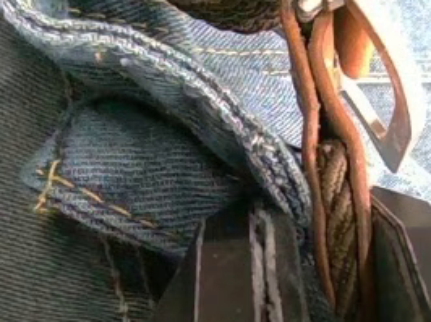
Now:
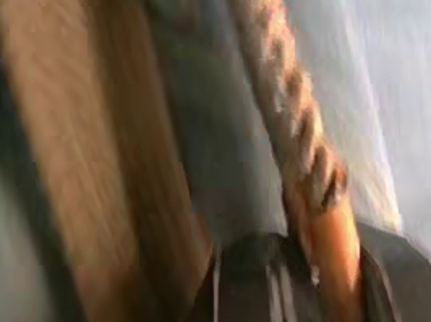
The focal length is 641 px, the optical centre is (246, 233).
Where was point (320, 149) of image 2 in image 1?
moved
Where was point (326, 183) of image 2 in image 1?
moved
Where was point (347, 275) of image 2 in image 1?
moved
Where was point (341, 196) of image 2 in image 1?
moved
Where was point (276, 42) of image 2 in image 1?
moved
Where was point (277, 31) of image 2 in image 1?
moved
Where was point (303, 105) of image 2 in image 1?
moved
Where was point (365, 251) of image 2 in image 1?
on the gripper
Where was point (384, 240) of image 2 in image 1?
on the gripper
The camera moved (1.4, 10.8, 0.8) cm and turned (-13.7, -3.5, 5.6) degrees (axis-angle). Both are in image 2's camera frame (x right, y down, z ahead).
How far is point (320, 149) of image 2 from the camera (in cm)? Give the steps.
Same point in image 1: it moved, so can't triangulate
Depth: about 7.6 cm
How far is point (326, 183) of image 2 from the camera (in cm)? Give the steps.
Same point in image 1: it moved, so can't triangulate
Depth: about 7.5 cm
